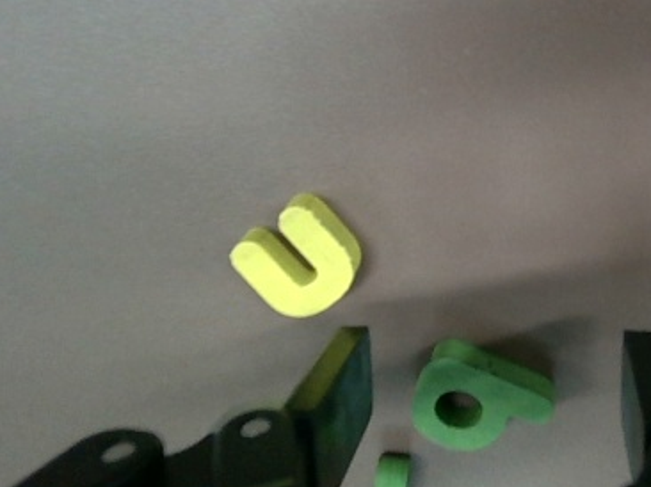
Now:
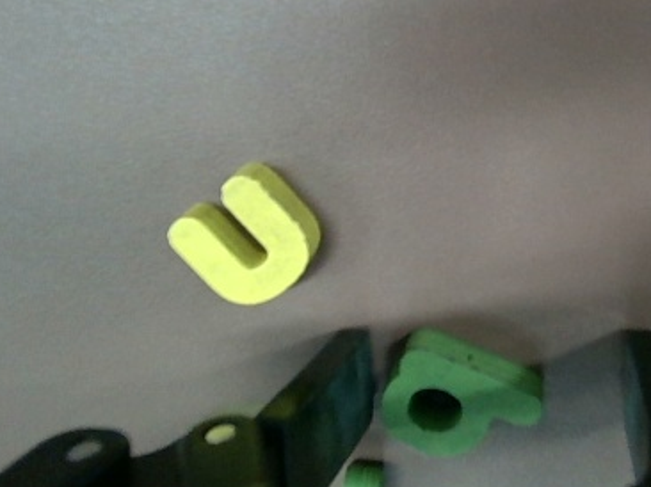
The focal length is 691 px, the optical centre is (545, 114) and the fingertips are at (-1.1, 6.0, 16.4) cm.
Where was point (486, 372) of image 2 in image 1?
[503, 376]
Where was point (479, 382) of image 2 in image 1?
[497, 385]
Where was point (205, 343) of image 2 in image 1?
[257, 350]
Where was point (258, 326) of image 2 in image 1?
[305, 335]
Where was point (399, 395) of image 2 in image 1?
[427, 396]
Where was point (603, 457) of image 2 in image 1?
[605, 452]
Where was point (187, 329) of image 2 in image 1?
[242, 338]
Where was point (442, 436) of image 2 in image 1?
[464, 432]
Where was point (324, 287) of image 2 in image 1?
[363, 300]
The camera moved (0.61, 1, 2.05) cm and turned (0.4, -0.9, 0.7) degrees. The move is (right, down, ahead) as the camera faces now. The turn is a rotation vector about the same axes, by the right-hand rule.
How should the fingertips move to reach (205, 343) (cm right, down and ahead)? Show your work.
In image 1: (257, 350)
Lens distortion: small
With the camera's turn undone = (257, 350) rotated by (-0.4, 0.9, -0.7) degrees = (272, 357)
Shift in x = 272 − 205 = 67 px
Pixels from centre = 272 − 545 = -273 px
Depth = (focal length × move right − pixels from centre × move ahead) ÷ shift = (691 × 0.61 − (-273) × 2.05) ÷ 67 = (421.51 − (-559.65)) ÷ 67 = 981.16 ÷ 67 = 14.6 cm
Right of the camera = (x − centre x) × depth ÷ focal length = (205 − 545) × 14.6 ÷ 691 = -7.2 cm
Down from the camera = (y − centre y) × depth ÷ focal length = (343 − 114) × 14.6 ÷ 691 = 4.8 cm
From the fingertips = (right, down, depth) − fingertips = (-7.2, 4.8, 14.6) − (-1.1, 6.0, 16.4) = (-6.1, -1.2, -1.8) cm
Between the fingers? no
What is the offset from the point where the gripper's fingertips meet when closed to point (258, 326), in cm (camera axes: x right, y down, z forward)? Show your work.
In image 1: (305, 335)
Lens distortion: small
With the camera's turn undone = (305, 335) rotated by (-0.4, 0.9, -0.7) degrees = (319, 342)
Shift in x = 319 − 258 = 61 px
Pixels from centre = 319 − 545 = -226 px
Depth = (focal length × move right − pixels from centre × move ahead) ÷ shift = (691 × 0.61 − (-226) × 2.05) ÷ 61 = (421.51 − (-463.3)) ÷ 61 = 884.81 ÷ 61 = 14.5 cm
Right of the camera = (x − centre x) × depth ÷ focal length = (258 − 545) × 14.5 ÷ 691 = -6.0 cm
Down from the camera = (y − centre y) × depth ÷ focal length = (326 − 114) × 14.5 ÷ 691 = 4.4 cm
From the fingertips = (right, down, depth) − fingertips = (-6.0, 4.4, 14.5) − (-1.1, 6.0, 16.4) = (-4.9, -1.6, -1.9) cm
Between the fingers? maybe
